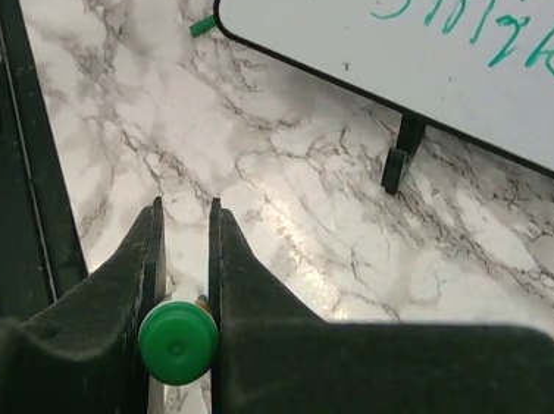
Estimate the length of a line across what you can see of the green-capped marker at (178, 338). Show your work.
Real size ≈ 1.1 cm
Edges: (178, 301), (178, 385)
Apparent size = 385 - 301 = 84 px
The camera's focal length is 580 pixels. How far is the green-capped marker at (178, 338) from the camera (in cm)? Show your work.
Distance = focal length * real size / apparent size = 580 * 1.1 / 84 = 7.6 cm
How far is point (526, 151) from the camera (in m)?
0.39
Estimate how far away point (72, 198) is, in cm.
51.5
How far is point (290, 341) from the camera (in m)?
0.04
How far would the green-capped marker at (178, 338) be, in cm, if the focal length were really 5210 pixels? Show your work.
Distance = focal length * real size / apparent size = 5210 * 1.1 / 84 = 68.2 cm
